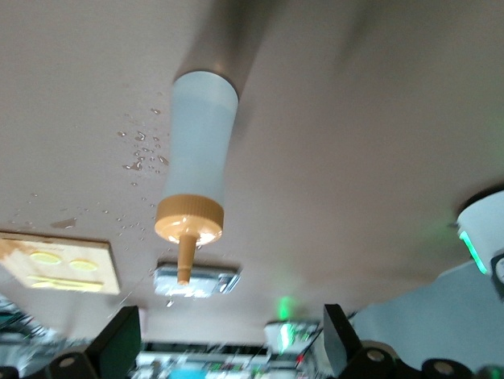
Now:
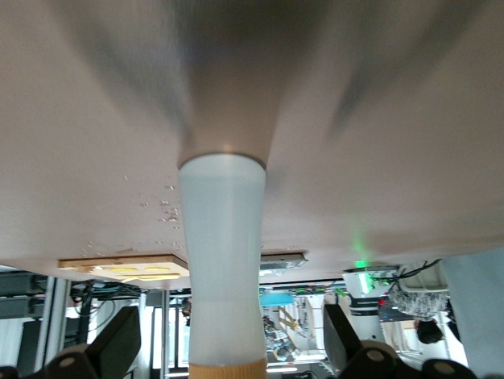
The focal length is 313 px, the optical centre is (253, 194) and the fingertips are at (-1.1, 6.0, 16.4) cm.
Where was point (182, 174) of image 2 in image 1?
[177, 85]
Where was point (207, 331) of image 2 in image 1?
[178, 176]
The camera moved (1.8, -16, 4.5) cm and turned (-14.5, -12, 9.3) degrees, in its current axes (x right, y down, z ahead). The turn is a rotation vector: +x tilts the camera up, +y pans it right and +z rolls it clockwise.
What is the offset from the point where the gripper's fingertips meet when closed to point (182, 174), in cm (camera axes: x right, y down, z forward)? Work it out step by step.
Same point in image 1: (177, 85)
Lens distortion: small
Without the rotation = (177, 85) rotated by (14.5, 12, -9.3) degrees = (214, 2)
Shift in y = 2 - 174 = -172 px
Pixels from centre = 2 - 194 = -192 px
Depth = (focal length * move down - pixels from centre * move ahead) / shift = (313 * (-16) - (-192) * 4.5) / (-172) = (-5008 - (-864)) / (-172) = -4144 / (-172) = 24.1 cm
Right of the camera = (x - centre x) * depth / focal length = (182 - 253) * 24.1 / 313 = -5.5 cm
Down from the camera = (y - centre y) * depth / focal length = (174 - 194) * 24.1 / 313 = -1.5 cm
From the fingertips = (right, down, depth) - fingertips = (-5.5, -1.5, 24.1) - (-1.1, 6.0, 16.4) = (-4.4, -7.5, 7.7) cm
If I closed now, would that point be between the fingertips? no
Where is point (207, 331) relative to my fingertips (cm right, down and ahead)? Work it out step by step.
Same point in image 1: (178, 176)
Lens distortion: small
Without the rotation = (178, 176) rotated by (14.5, 12, -9.3) degrees = (235, 103)
Shift in y = 103 - 331 = -228 px
Pixels from centre = 103 - 194 = -91 px
Depth = (focal length * move down - pixels from centre * move ahead) / shift = (313 * (-16) - (-91) * 4.5) / (-228) = (-5008 - (-409.5)) / (-228) = -4598.5 / (-228) = 20.2 cm
Right of the camera = (x - centre x) * depth / focal length = (207 - 253) * 20.2 / 313 = -3.0 cm
Down from the camera = (y - centre y) * depth / focal length = (331 - 194) * 20.2 / 313 = 8.8 cm
From the fingertips = (right, down, depth) - fingertips = (-3.0, 8.8, 20.2) - (-1.1, 6.0, 16.4) = (-1.9, 2.8, 3.8) cm
If I closed now, would that point be between the fingertips? no
